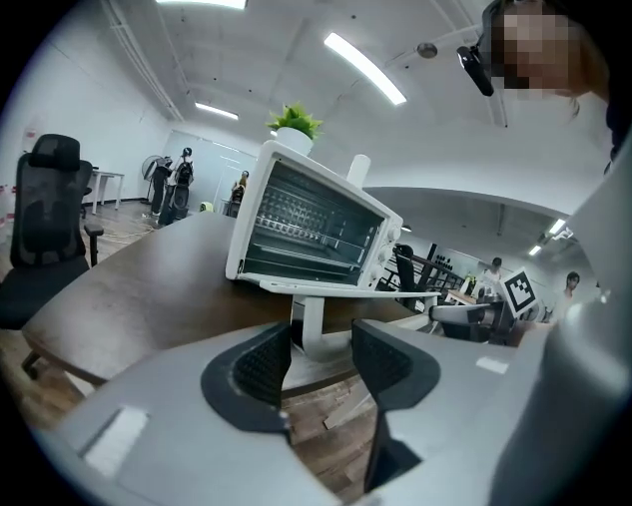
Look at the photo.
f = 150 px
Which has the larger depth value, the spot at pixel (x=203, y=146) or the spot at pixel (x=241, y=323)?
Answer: spot at pixel (x=203, y=146)
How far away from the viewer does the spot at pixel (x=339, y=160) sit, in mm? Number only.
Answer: 4404
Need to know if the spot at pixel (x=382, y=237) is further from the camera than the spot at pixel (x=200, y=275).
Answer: yes
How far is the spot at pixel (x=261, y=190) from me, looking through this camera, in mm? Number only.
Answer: 230
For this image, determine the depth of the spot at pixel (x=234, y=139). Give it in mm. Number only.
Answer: 3712
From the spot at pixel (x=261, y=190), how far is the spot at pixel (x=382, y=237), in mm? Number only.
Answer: 329
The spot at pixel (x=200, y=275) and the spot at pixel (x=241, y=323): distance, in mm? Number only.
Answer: 143
